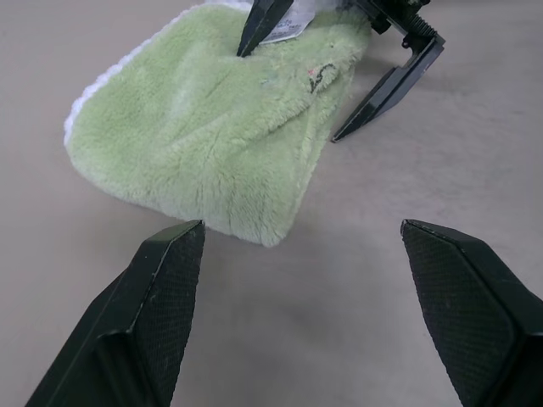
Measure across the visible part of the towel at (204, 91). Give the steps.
True size ≈ 12.5 cm
Endpoints: (123, 58), (325, 140)
Size in the image = √((325 - 123)² + (140 - 58)²) = 218 px
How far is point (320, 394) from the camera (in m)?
0.116
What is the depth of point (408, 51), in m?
0.211
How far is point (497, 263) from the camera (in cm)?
6.9
